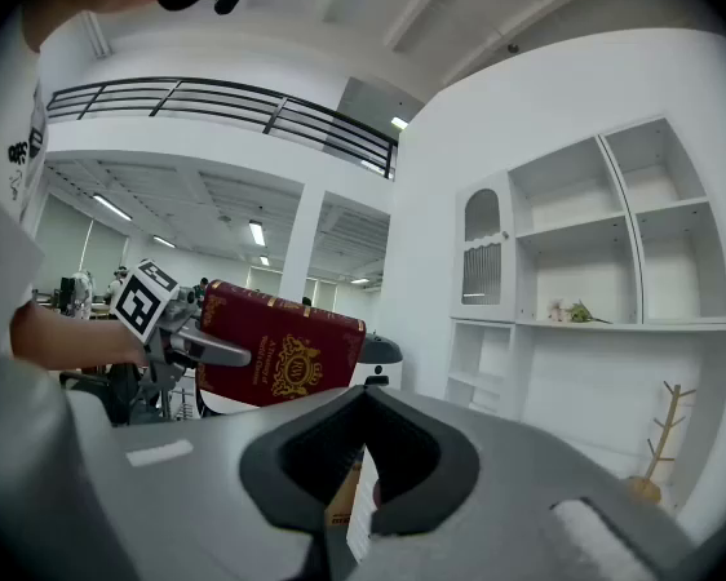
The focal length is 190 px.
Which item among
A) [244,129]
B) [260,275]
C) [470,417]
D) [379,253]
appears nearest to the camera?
[470,417]

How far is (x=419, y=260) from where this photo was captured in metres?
1.450

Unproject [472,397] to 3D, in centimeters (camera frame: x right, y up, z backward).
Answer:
(56.2, -54.8, -85.2)

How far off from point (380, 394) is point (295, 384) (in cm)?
20.5

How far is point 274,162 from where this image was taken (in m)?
1.509

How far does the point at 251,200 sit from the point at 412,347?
2625mm

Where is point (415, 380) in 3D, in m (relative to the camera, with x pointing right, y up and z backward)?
(0.361, -0.621, -1.252)

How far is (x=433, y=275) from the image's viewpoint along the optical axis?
1284mm

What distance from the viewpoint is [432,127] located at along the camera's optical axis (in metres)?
1.497

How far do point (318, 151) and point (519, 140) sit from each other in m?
1.681

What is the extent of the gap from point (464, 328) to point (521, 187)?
2.298 feet

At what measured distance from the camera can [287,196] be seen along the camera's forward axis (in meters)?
2.140

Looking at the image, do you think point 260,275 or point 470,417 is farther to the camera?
point 260,275

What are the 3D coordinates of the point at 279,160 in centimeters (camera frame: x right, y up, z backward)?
(-76.0, 118.5, -152.7)

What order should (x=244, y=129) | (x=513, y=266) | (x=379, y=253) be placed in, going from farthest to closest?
(x=379, y=253) → (x=244, y=129) → (x=513, y=266)

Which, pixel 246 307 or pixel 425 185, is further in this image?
pixel 425 185

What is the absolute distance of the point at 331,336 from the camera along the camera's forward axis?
0.260 metres

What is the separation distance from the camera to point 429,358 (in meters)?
1.185

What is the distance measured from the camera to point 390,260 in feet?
6.048

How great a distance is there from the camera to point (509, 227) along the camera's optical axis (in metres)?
0.613

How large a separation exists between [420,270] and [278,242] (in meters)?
3.111

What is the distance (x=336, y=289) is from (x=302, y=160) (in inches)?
172.44

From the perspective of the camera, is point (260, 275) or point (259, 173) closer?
point (259, 173)
